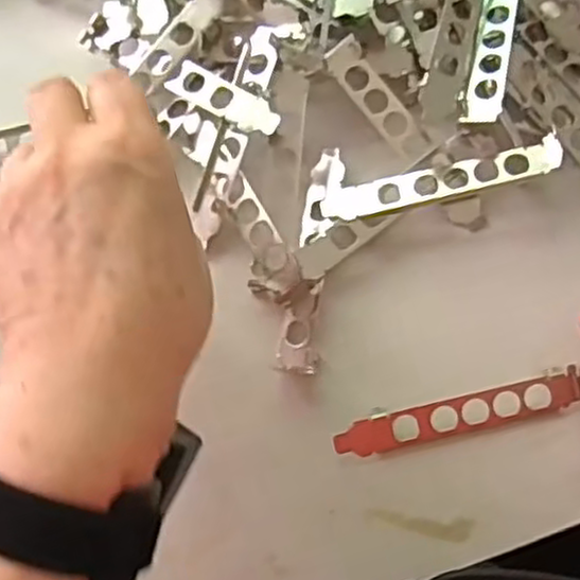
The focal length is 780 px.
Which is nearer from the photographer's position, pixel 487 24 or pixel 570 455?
pixel 570 455

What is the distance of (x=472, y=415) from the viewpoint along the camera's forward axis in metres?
0.370

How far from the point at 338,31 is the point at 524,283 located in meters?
0.165

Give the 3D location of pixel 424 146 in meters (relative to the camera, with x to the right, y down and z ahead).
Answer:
(0.071, -0.074, 0.405)

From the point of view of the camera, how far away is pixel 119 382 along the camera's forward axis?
0.831 feet

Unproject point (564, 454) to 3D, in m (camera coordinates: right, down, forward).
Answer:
(0.132, 0.079, 0.369)

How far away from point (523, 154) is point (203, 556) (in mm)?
248

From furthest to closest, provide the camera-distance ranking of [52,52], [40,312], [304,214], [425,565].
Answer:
[52,52]
[304,214]
[425,565]
[40,312]

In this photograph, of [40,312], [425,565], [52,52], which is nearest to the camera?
[40,312]

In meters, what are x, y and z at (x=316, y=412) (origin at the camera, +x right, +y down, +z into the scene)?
(0.014, 0.060, 0.383)

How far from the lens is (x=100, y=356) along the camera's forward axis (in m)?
0.253

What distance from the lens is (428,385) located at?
38.2 centimetres

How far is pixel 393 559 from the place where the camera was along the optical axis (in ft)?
1.190

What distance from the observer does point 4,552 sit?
0.801 ft

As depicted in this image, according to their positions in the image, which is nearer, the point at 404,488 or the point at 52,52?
the point at 404,488

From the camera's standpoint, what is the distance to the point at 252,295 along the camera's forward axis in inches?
15.80

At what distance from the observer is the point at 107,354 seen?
25.4 centimetres

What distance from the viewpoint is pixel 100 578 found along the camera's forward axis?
25.6 cm

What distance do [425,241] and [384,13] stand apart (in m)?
0.129

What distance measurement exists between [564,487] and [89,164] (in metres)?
0.259

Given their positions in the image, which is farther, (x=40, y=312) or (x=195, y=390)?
(x=195, y=390)

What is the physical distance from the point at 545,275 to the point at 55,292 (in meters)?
0.242

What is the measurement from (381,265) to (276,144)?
0.273ft
